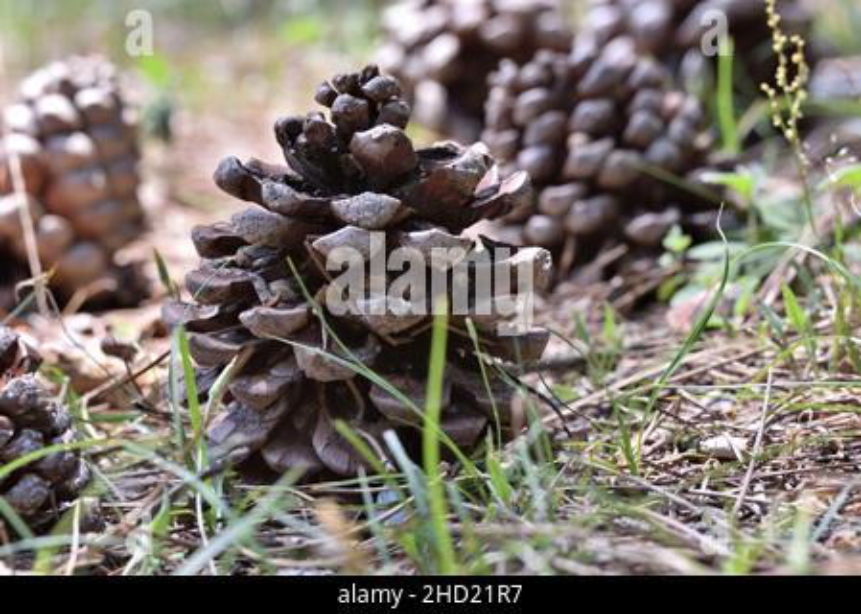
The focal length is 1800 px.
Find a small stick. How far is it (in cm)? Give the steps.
Location: (754, 451)
Edge pixels: (737, 517), (769, 369)
Apparent size = √((769 - 737)² + (517 - 369)²) = 151 px
True size ≈ 3.6 cm
Depth = focal length · true size / apparent size = 1800 · 3.6 / 151 = 42.9 cm
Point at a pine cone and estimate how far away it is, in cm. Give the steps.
Location: (307, 231)
Edge pixels: (280, 469), (399, 89)
Apparent size = √((399 - 280)² + (469 - 89)²) = 398 px
True size ≈ 9.7 cm
Depth = focal length · true size / apparent size = 1800 · 9.7 / 398 = 43.9 cm
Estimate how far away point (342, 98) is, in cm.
43.7
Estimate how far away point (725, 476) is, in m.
0.43
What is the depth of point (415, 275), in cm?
42.6
